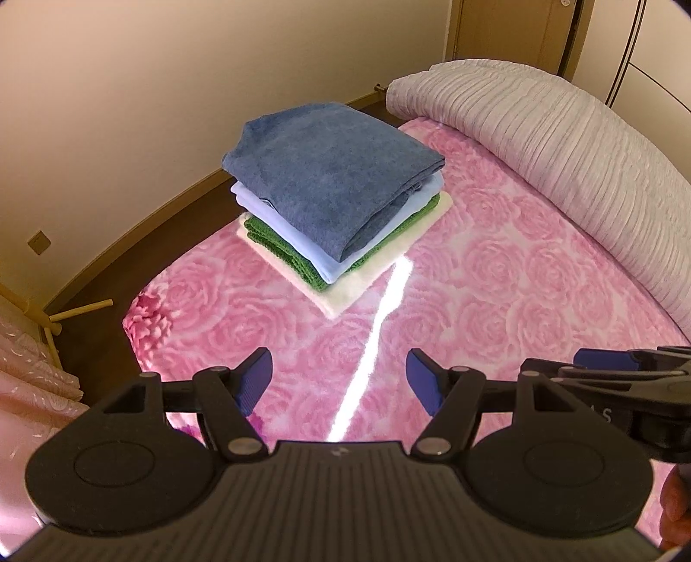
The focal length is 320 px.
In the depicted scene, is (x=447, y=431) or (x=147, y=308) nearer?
(x=447, y=431)

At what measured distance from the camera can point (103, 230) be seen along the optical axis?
1.161 metres

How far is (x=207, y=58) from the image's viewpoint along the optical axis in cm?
98.4

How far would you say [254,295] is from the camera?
51.4 centimetres

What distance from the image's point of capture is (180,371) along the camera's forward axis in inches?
17.49

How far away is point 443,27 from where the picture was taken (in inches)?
66.02

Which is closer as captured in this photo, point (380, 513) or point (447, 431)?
point (380, 513)

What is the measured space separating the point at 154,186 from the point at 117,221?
23.5 cm

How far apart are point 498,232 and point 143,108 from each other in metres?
1.269

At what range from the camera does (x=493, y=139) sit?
662 mm

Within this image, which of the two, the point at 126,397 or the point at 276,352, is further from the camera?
the point at 276,352

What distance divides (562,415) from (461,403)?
28 mm

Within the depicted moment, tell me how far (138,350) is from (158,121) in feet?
3.416

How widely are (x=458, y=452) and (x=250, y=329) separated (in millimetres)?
459

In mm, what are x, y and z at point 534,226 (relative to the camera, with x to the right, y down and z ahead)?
(418, -129, 621)

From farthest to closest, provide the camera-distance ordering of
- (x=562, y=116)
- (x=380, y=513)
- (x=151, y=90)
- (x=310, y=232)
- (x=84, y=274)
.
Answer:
(x=84, y=274), (x=151, y=90), (x=562, y=116), (x=310, y=232), (x=380, y=513)

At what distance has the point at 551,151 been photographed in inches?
23.45

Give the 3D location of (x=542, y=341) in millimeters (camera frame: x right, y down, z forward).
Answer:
(352, 99, 497)

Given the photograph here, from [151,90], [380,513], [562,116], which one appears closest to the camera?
[380,513]

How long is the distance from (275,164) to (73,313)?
1161mm

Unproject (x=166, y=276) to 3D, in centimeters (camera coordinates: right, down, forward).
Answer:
(-31.6, -1.7, 52.1)

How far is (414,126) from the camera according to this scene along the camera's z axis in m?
0.767

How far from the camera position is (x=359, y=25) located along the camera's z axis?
1312mm
